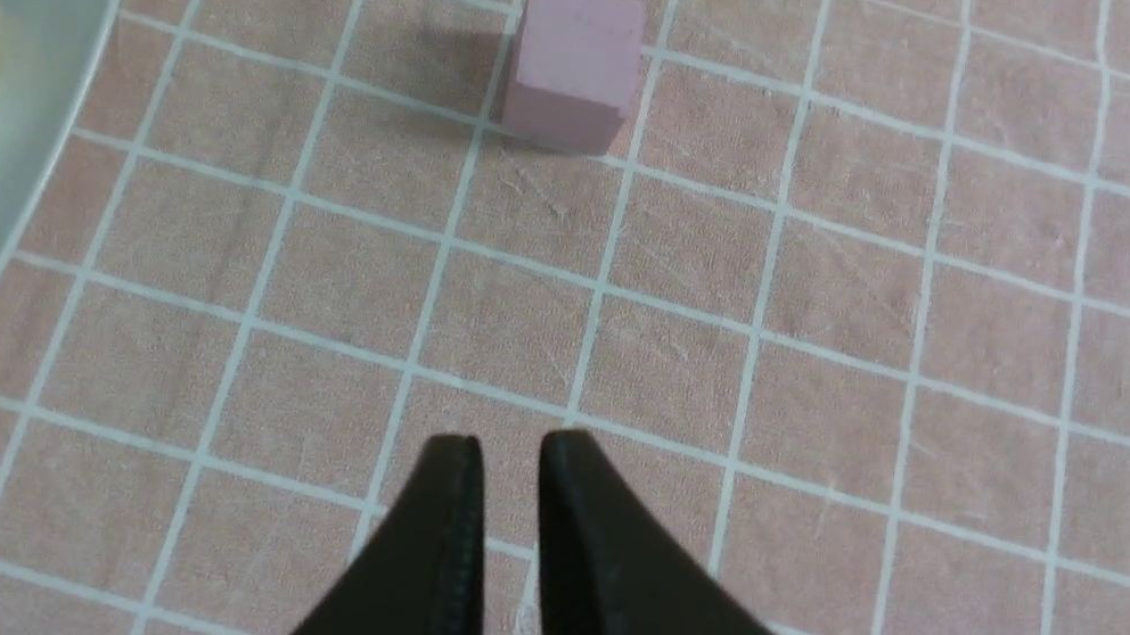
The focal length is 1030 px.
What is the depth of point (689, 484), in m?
0.292
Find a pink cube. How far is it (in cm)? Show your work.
Pixel: (571, 104)
Endpoints: (512, 57), (640, 82)
Size in the image = sqrt((640 - 512)**2 + (82 - 57)**2) = 130 px
True size ~ 3.6 cm
Depth = focal length * true size / size in the image = 1030 * 3.6 / 130 = 28.5 cm
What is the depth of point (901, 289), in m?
0.315
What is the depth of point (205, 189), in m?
0.305
